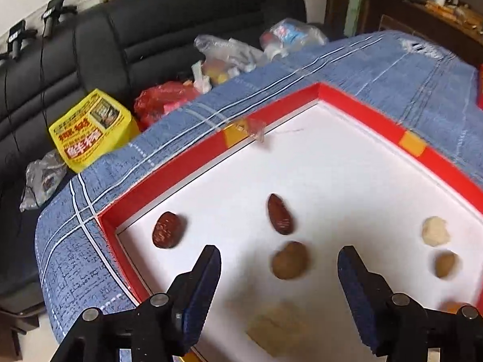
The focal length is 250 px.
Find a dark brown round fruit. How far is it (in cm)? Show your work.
Pixel: (290, 263)
Edges: (275, 276), (306, 248)
Size in pixels = √((306 - 275)² + (276 - 248)²) = 42 px
True size ≈ 2.6 cm
Depth = focal length × true size / size in pixels = 250 × 2.6 / 42 = 15.5 cm
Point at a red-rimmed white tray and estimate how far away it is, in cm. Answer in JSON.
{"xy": [357, 179], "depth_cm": 21.0}
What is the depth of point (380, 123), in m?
0.235
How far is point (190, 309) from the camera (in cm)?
7.2
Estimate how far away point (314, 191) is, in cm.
20.0
